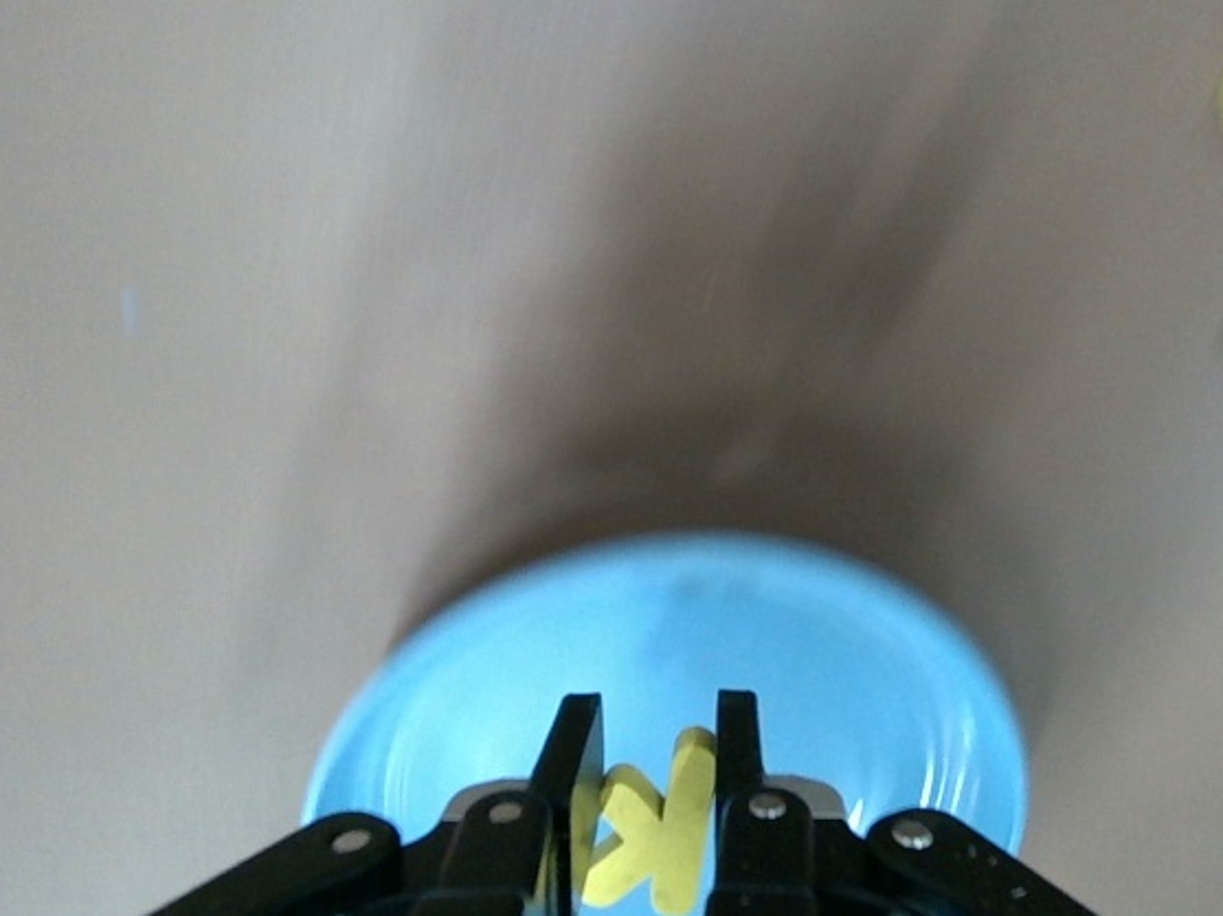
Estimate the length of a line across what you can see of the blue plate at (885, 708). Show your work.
Real size ≈ 16.0 cm
Opposite edges: (369, 682), (1004, 694)
Size in pixels = √((1004 − 369)² + (694 − 682)²) = 635 px
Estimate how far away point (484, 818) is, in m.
0.12
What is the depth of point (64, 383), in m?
0.19
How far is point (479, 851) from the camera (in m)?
0.11
